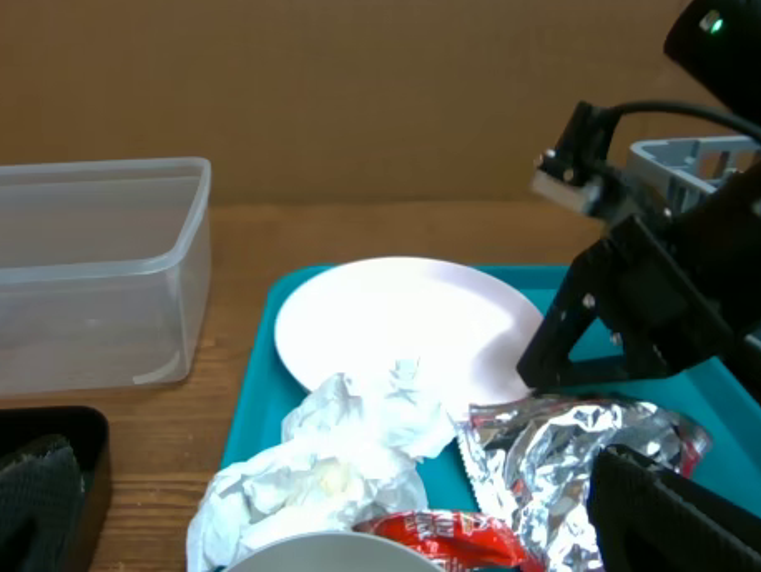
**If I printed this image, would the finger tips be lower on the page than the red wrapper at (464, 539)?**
No

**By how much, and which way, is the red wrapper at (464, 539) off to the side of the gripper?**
Right 6 cm

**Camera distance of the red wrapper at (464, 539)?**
24 cm

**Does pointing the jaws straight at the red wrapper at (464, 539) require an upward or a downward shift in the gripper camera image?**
Down

